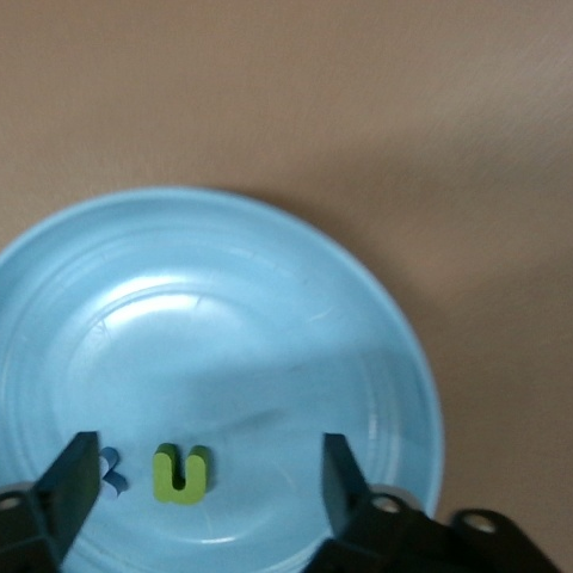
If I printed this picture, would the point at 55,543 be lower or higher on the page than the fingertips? Lower.
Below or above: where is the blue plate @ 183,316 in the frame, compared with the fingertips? Above.
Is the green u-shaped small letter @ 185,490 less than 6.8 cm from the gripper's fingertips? Yep.
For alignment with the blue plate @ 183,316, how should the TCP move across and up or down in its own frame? Left: 1.3 cm; up: 4.9 cm.
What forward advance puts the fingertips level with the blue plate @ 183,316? 3.2 cm.
